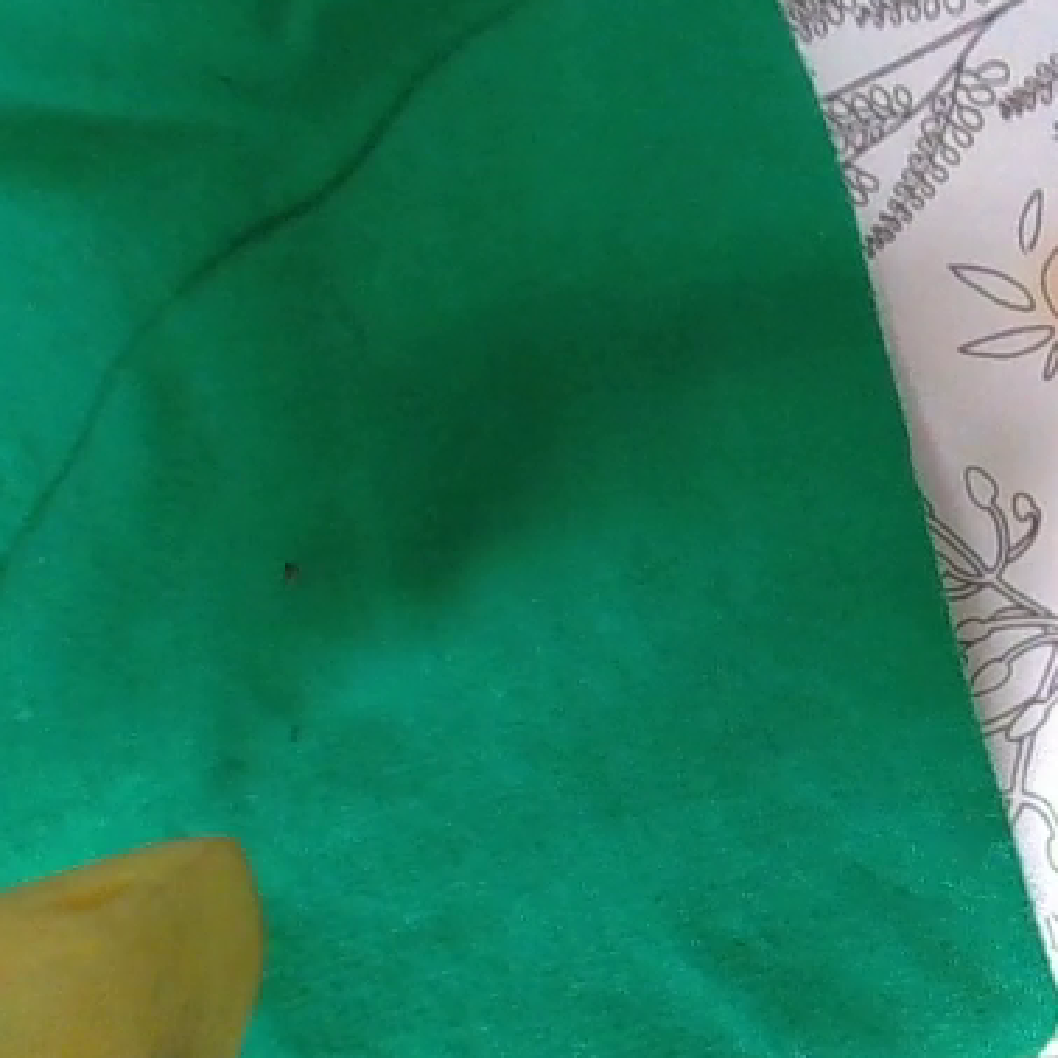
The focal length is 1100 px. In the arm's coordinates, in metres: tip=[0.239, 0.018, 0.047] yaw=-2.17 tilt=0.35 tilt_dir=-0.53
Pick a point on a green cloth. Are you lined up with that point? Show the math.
Green cloth: at (348, 454)
Where the gripper would land: (714, 742)
Gap right in the picture: about -0.041 m
Gap up in the picture: about 0.035 m
Picture right, in the arm's axes = (cos(yaw), sin(yaw)) = (cos(-2.17), sin(-2.17)) = (-0.564, -0.826)
Picture up, in the arm's axes = (-sin(yaw), cos(yaw)) = (0.826, -0.564)
Move = gap right * picture right + gap up * picture up = -0.041 * (-0.564, -0.826) + 0.035 * (0.826, -0.564) = (0.052, 0.014) m
New position = tip + move = (0.239, 0.018) + (0.052, 0.014) = (0.291, 0.032) m
Length of the move = sqrt(0.052^2 + 0.014^2) = 0.054 m
Lined up (within 0.02 m)? 0.054 >= 0.02, so no
